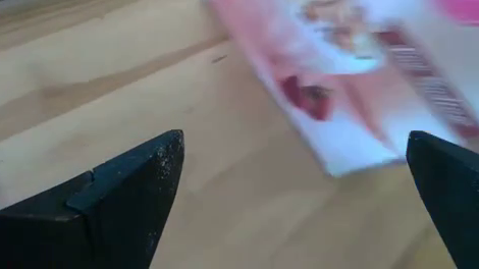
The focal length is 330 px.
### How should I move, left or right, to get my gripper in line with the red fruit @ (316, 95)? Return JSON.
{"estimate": "right"}

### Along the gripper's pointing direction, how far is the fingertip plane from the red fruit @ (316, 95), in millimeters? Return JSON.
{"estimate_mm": 123}

